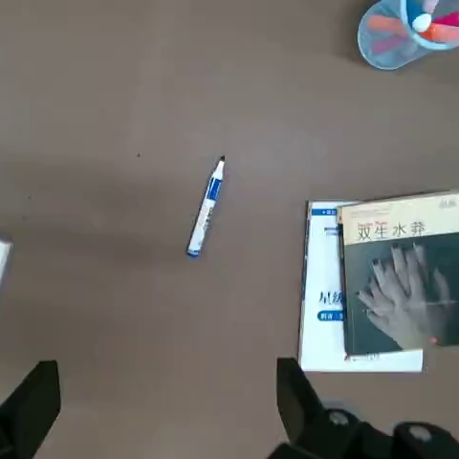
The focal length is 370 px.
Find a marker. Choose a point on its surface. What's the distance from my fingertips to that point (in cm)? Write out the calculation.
Where the fingertips would meet: pixel (171, 360), depth: about 15.6 cm
Marker: pixel (206, 207), depth: about 48.1 cm
Forward = object depth - fingertip depth = 48.1 - 15.6 = 32.5 cm
Right of the fingertips: about 2.7 cm
Down from the fingertips: about -8.6 cm
Straight-line distance = sqrt(forward^2 + right^2 + down^2) = sqrt(32.5^2 + 2.7^2 + (-8.6)^2) = 33.7 cm
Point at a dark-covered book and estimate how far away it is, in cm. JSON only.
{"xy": [404, 273], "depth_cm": 48.2}
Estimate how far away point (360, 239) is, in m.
0.477
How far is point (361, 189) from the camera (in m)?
0.490
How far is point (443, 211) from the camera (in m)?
0.467
